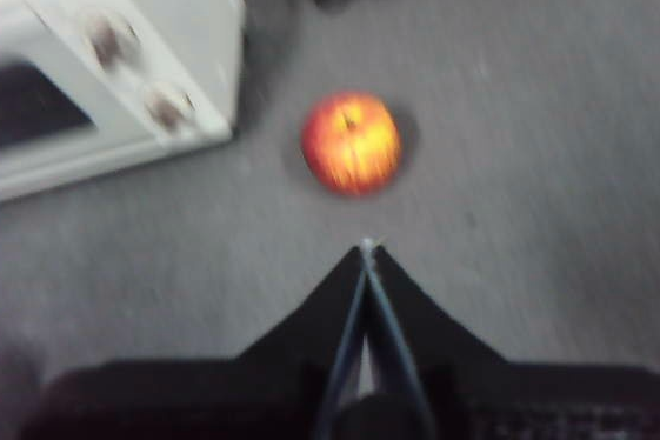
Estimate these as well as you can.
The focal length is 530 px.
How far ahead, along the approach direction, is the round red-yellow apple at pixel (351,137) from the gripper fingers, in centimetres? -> To be level with the round red-yellow apple at pixel (351,137), the gripper must still advance 23.6 centimetres.
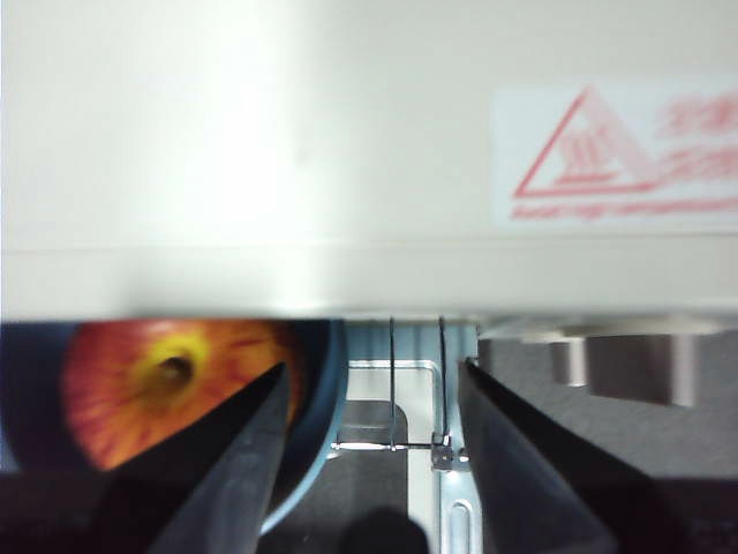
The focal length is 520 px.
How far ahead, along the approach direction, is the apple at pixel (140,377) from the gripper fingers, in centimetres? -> To be level with the apple at pixel (140,377), the gripper must still advance 1.3 centimetres.
